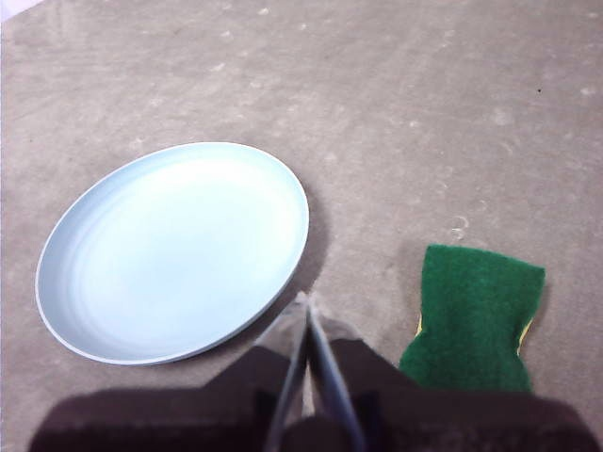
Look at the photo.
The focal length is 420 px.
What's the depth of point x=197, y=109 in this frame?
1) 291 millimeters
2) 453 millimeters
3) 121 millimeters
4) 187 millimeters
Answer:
2)
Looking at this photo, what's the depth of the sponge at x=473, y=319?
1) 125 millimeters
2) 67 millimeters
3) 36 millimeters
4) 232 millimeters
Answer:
4)
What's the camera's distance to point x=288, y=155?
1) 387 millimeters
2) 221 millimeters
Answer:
1)
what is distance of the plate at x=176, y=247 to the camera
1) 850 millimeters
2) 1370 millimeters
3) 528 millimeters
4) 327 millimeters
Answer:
4)
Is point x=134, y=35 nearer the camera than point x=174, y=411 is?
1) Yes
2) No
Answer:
2)
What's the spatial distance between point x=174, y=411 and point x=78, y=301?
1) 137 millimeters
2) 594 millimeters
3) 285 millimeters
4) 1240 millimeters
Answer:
3)
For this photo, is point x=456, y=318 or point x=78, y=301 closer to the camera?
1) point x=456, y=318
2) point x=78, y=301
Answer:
1)
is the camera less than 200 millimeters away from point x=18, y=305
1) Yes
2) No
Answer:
2)
